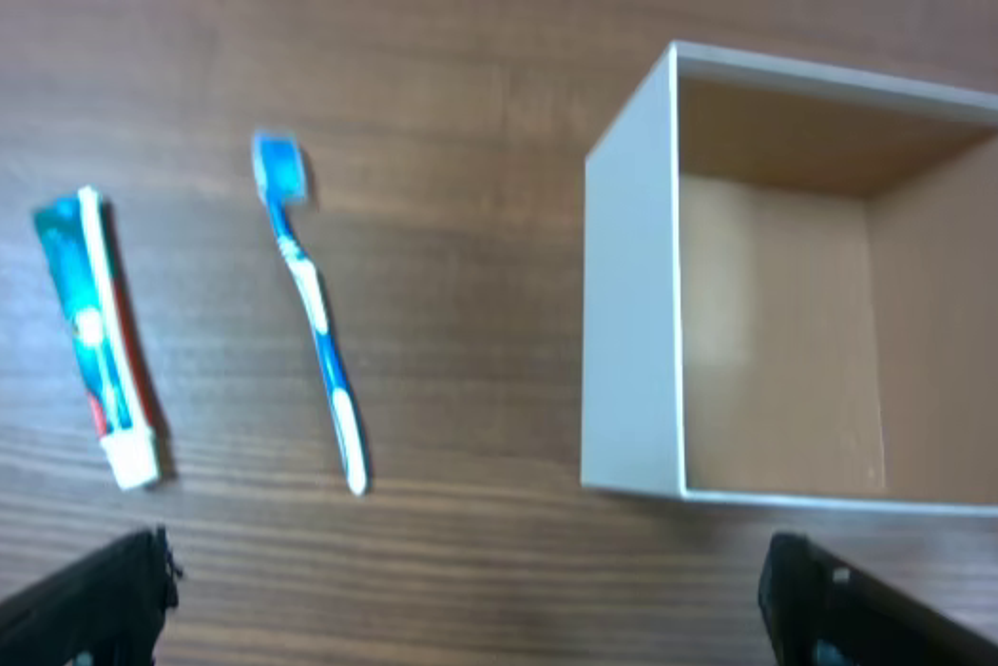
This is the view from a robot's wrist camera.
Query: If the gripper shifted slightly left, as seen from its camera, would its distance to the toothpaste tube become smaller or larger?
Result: smaller
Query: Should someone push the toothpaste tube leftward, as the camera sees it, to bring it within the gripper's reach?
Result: no
